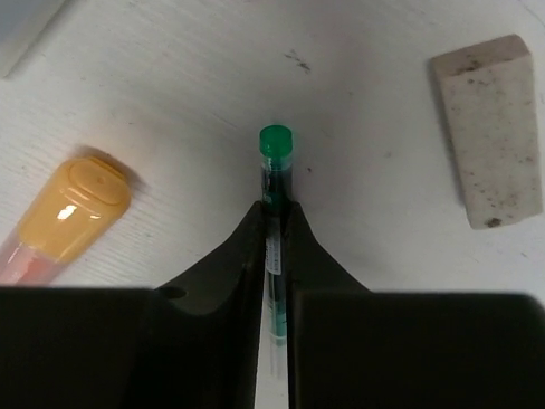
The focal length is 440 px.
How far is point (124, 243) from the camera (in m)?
0.171
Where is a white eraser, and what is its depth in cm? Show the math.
Location: (491, 134)
Endpoints: (451, 144), (536, 123)
Apparent span = √((536 - 451)² + (144 - 123)²) = 88 px
Real span ≈ 2.1 cm
Depth = focal length × real span / apparent span = 440 × 2.1 / 88 = 10.5 cm
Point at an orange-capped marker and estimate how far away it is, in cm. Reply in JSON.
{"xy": [70, 211], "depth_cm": 13.5}
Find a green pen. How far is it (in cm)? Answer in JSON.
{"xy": [274, 151], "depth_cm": 12.7}
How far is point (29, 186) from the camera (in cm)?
15.5
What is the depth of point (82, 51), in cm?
11.8
